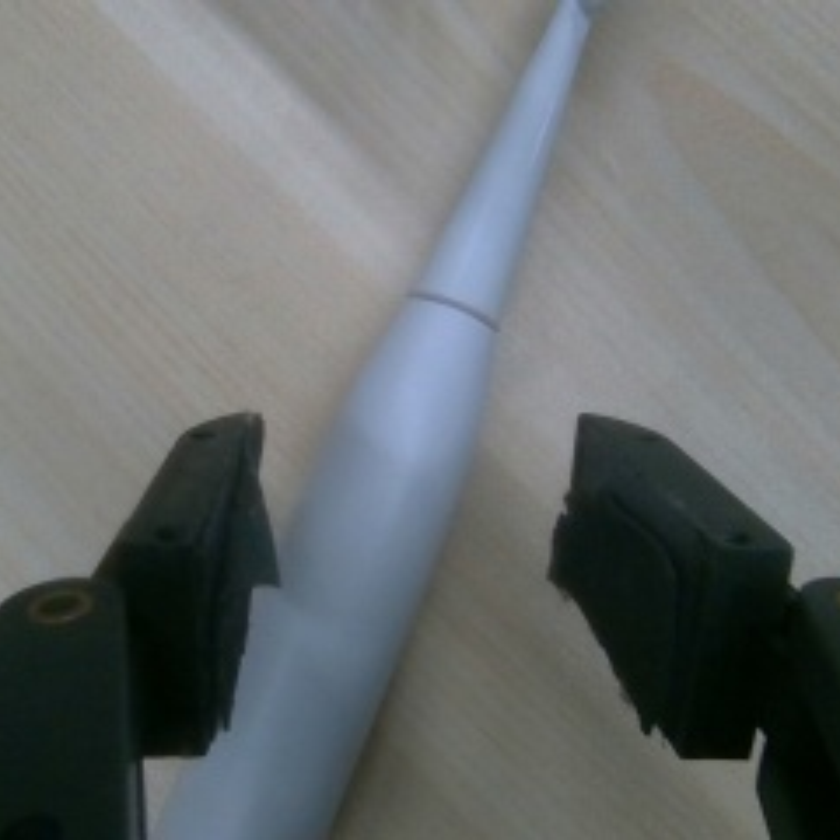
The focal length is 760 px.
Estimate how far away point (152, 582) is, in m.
0.070
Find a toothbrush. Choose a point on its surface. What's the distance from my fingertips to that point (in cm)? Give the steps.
Where the fingertips would meet: at (405, 463), depth ≈ 11.2 cm
Toothbrush: at (260, 792), depth ≈ 12.0 cm
Forward = object depth - fingertip depth = 12.0 - 11.2 = 0.8 cm
Right of the fingertips ≈ -2.2 cm
Down from the fingertips ≈ 5.3 cm
Straight-line distance = √(forward² + right² + down²) = √(0.8² + (-2.2)² + 5.3²) = 5.8 cm
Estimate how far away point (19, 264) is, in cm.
14.6
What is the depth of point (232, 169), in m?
0.145
